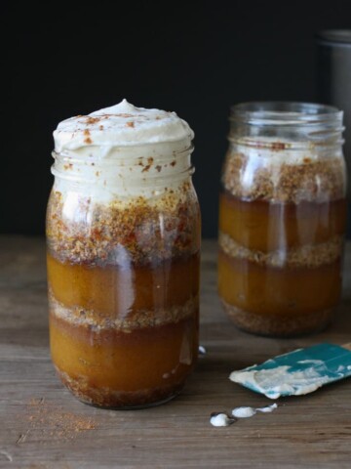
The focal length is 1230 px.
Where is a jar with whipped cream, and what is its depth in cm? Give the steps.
Location: (123, 255)
Edge pixels: (123, 103), (123, 407)
Apparent size = 407 - 103 = 304 px
True size: about 15.7 cm
Depth = focal length * true size / apparent size = 1230 * 15.7 / 304 = 63.5 cm
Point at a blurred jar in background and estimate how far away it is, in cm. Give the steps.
Location: (283, 218)
Edge pixels: (277, 335), (287, 103)
Apparent size = sqrt((287 - 277)^2 + (335 - 103)^2) = 232 px
True size: about 14.0 cm
Depth = focal length * true size / apparent size = 1230 * 14.0 / 232 = 74.2 cm
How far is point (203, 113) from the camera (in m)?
0.941
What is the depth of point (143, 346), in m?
0.639
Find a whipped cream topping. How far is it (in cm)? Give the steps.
Location: (122, 153)
Edge pixels: (55, 158), (192, 148)
Apparent size = sqrt((192 - 55)^2 + (158 - 148)^2) = 137 px
True size: about 6.9 cm
Depth = focal length * true size / apparent size = 1230 * 6.9 / 137 = 61.9 cm
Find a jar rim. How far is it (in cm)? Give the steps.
Location: (284, 112)
Edge pixels: (230, 111), (342, 113)
Apparent size = sqrt((342 - 230)^2 + (113 - 111)^2) = 112 px
True size: about 6.9 cm
Depth = focal length * true size / apparent size = 1230 * 6.9 / 112 = 75.8 cm
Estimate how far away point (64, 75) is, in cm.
92.4
